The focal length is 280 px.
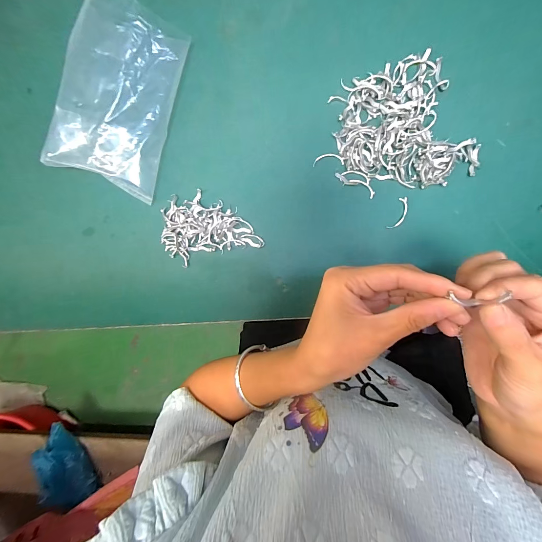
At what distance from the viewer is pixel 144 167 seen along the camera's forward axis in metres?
0.334

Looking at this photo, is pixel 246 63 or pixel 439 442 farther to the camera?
pixel 246 63

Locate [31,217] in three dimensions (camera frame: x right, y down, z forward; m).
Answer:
(-0.330, -0.074, 0.385)

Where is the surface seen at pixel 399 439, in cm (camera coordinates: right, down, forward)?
(9.9, 13.0, 21.6)

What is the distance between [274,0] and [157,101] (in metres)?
0.176

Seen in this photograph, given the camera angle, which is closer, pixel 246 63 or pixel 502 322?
pixel 502 322

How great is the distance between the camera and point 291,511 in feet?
0.589

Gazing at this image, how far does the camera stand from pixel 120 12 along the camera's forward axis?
0.286 meters

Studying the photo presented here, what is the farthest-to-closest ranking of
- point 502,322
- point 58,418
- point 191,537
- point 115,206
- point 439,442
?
point 58,418 → point 115,206 → point 439,442 → point 191,537 → point 502,322

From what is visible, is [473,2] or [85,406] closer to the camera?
[473,2]

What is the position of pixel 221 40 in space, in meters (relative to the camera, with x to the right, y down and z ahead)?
(-0.058, -0.270, 0.327)

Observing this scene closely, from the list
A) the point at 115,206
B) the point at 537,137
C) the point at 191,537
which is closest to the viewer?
the point at 191,537

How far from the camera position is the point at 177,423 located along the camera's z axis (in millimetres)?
280

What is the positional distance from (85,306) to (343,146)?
0.391m

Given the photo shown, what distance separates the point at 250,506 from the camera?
187 millimetres

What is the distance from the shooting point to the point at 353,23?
30.6 cm

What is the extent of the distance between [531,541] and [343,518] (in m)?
0.115

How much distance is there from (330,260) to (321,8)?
0.280 meters

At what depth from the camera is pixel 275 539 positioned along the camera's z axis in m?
0.171

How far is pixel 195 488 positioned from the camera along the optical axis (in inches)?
8.26

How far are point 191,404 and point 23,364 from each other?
1407 mm

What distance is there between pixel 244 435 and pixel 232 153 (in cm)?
31.1

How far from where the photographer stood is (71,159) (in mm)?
332
